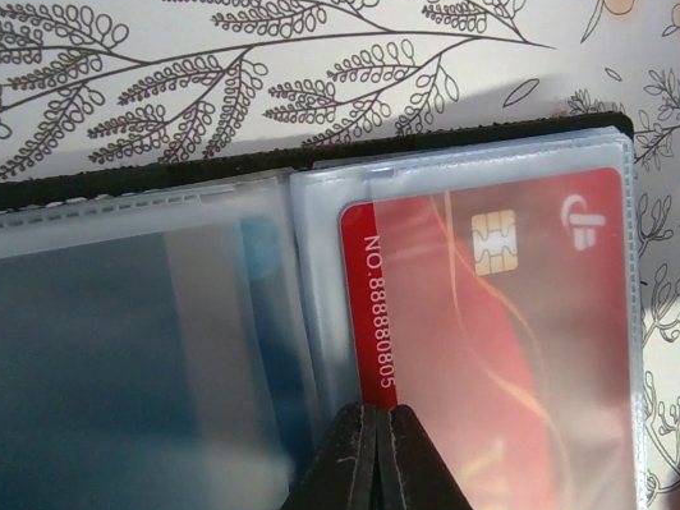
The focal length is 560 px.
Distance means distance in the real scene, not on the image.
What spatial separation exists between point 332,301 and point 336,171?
0.021m

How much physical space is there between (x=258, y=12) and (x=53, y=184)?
4.0 centimetres

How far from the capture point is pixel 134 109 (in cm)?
8.1

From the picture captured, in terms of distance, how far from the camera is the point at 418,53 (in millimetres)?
99

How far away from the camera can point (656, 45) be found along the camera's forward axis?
12.5cm

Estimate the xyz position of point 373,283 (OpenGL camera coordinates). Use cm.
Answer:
(0.6, -0.5, -9.0)

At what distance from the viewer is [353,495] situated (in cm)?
6.5

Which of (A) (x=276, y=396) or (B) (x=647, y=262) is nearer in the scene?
(A) (x=276, y=396)

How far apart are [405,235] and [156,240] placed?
3.8 cm

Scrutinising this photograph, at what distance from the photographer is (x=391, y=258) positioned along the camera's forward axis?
90 mm

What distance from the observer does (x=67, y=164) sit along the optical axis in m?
0.078

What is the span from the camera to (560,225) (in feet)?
0.313

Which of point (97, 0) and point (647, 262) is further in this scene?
point (647, 262)

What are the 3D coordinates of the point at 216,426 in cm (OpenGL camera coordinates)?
(-1.8, -2.5, -8.4)

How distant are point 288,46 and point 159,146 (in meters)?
0.026

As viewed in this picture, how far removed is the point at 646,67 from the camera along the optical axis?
4.90 inches

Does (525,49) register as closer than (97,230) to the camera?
No
